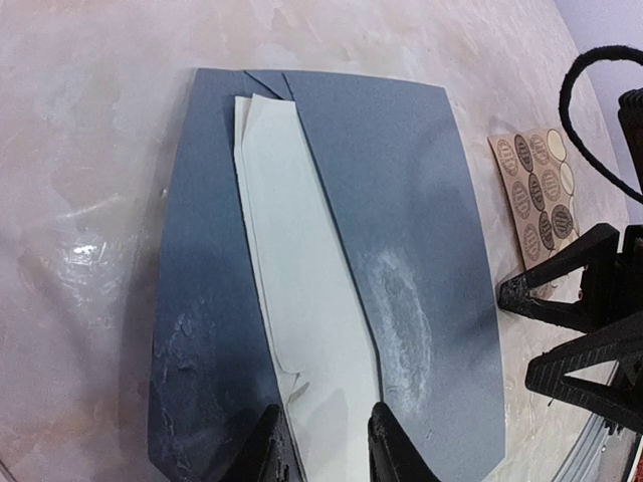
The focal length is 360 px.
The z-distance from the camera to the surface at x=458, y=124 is 17.6 centimeters.
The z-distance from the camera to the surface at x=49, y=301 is 7.8 centimeters.
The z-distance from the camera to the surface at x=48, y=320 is 7.7 centimeters.
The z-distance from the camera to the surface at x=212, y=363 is 9.9 centimeters.
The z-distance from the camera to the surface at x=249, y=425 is 10.2 centimeters.
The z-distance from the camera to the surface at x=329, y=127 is 12.8 centimeters.
